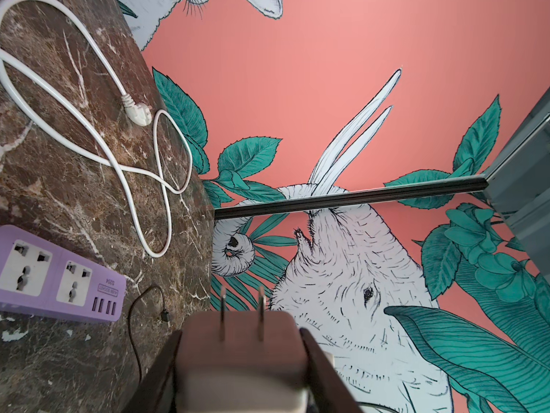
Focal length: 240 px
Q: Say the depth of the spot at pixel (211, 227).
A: 80.9 centimeters
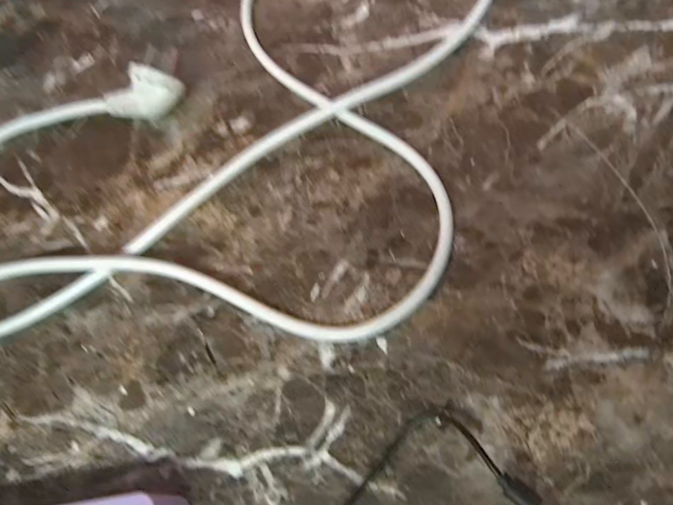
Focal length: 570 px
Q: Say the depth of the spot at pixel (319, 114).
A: 36.3 centimeters
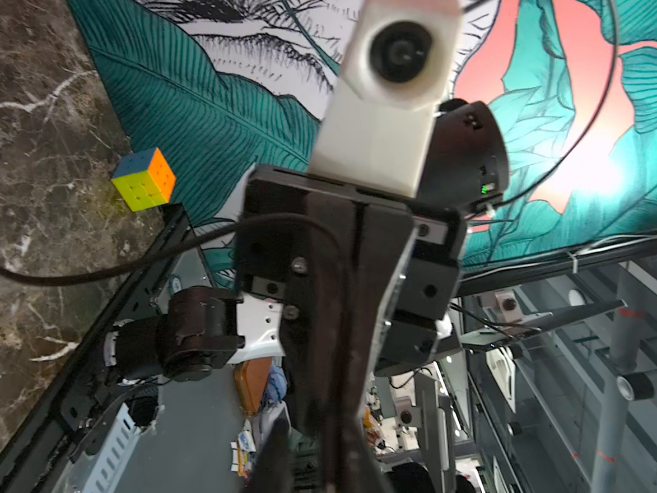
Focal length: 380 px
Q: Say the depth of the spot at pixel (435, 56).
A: 11.9 centimeters
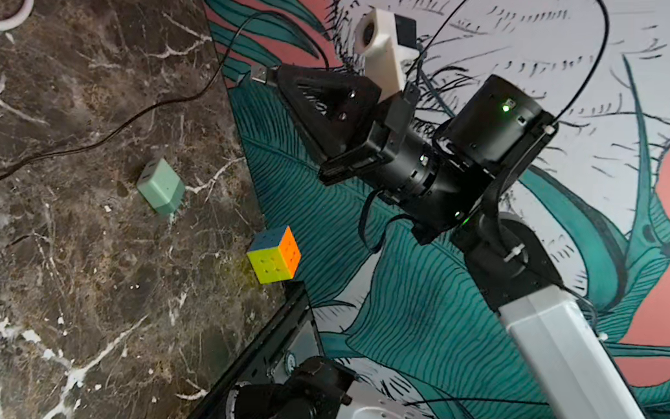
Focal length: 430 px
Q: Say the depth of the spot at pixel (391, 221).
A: 72.2 centimeters
